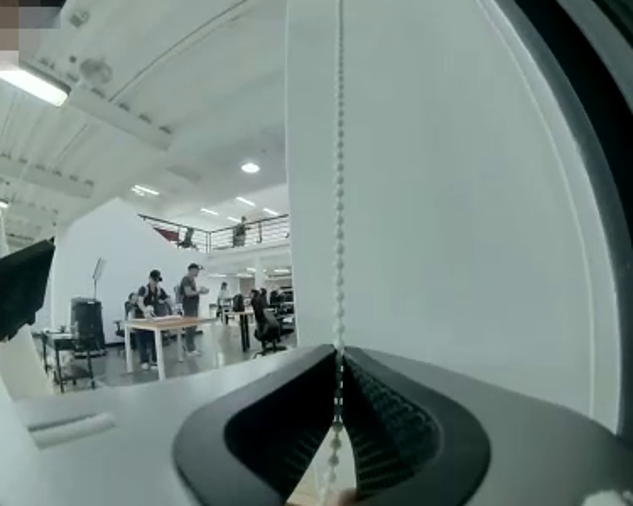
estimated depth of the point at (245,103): 1.72 metres
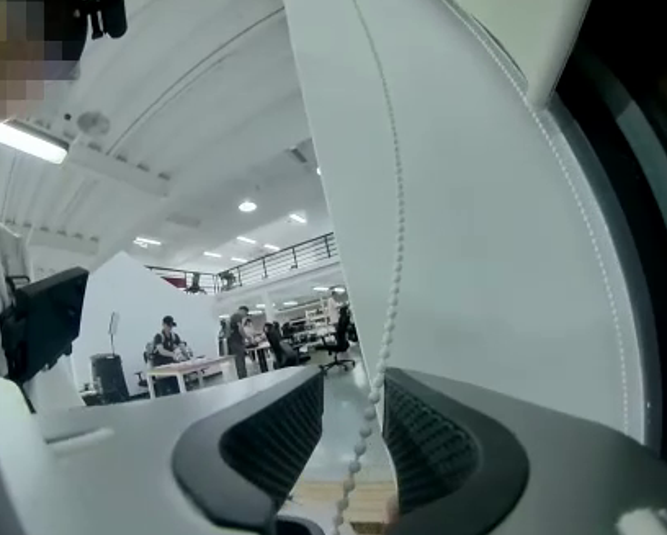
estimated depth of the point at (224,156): 1.81 metres
